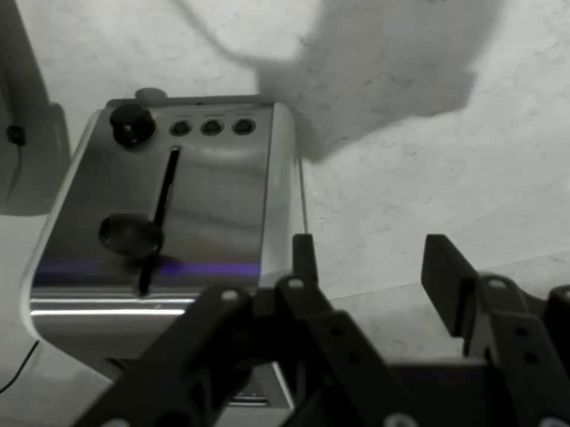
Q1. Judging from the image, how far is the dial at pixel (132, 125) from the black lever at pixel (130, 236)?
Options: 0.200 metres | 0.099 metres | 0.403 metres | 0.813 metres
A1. 0.099 metres

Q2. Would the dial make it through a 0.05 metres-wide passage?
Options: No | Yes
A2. Yes

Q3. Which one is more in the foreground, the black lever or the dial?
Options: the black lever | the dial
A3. the black lever

